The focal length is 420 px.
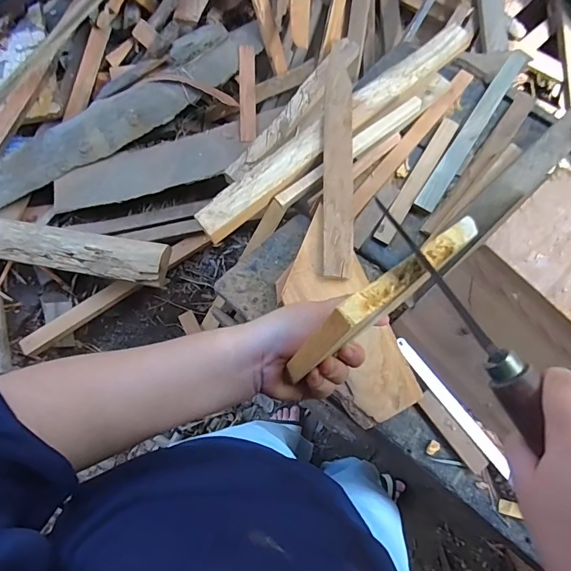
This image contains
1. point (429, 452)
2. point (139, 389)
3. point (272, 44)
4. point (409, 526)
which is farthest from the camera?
point (272, 44)

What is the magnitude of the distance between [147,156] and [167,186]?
0.120 m

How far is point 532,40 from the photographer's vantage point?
1.369m

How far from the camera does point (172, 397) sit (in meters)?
0.326

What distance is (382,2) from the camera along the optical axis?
1.356 metres

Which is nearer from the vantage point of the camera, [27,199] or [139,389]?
[139,389]

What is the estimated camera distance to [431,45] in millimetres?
793

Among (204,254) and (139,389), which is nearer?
(139,389)

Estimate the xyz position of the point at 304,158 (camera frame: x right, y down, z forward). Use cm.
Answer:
(3.3, -22.3, 74.3)

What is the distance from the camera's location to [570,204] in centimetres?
57.6

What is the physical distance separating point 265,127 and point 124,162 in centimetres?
44.6

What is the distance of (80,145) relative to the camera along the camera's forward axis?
50.54 inches

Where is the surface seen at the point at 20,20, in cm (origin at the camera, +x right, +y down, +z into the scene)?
(-85.4, -85.4, 136.6)

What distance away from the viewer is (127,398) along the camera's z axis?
0.318m

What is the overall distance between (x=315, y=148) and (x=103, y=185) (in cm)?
82.9

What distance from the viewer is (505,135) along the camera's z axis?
29.98 inches

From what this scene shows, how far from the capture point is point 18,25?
1.362 m

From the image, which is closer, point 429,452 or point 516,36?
point 429,452

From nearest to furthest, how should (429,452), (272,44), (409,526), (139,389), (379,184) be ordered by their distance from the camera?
(139,389), (429,452), (379,184), (409,526), (272,44)

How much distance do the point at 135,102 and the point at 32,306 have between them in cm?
70.1

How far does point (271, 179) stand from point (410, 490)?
98.1 cm

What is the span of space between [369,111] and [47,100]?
109.8 cm

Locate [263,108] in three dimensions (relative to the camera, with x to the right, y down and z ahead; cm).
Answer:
(-7.3, -57.8, 138.6)
